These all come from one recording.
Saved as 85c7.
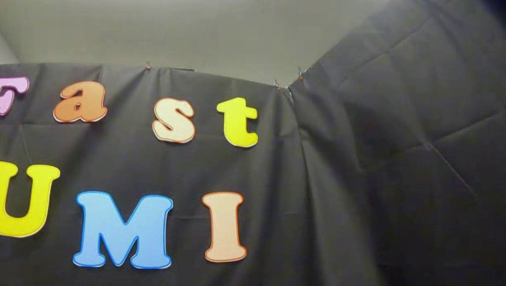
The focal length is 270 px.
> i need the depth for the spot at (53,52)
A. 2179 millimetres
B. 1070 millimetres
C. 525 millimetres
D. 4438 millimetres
A
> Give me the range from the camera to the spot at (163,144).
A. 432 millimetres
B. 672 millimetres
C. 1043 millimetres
C
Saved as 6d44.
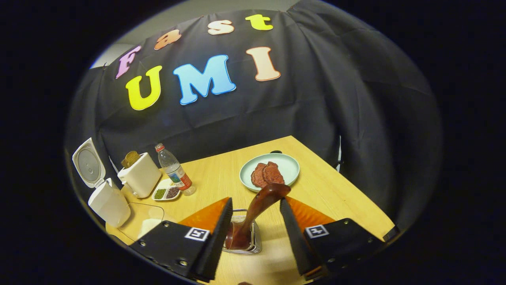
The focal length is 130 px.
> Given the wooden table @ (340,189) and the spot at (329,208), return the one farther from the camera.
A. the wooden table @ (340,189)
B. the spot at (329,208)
A
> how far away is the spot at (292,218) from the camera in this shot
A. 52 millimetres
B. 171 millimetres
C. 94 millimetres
C
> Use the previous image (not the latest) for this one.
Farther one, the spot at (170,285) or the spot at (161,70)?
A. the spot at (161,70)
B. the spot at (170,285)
A
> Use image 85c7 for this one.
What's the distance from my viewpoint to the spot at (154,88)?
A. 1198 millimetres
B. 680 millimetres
A
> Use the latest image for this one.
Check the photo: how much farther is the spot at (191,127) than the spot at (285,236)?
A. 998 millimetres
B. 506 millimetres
B
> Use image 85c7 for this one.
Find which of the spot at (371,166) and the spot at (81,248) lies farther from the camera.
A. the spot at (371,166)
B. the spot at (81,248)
A
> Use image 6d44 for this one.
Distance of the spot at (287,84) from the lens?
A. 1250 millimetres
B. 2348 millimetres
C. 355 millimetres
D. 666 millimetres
D
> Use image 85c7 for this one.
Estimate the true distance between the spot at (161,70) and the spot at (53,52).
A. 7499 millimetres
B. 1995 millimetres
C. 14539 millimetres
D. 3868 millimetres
B
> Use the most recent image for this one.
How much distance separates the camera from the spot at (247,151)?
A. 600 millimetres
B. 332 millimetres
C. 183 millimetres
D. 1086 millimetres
A
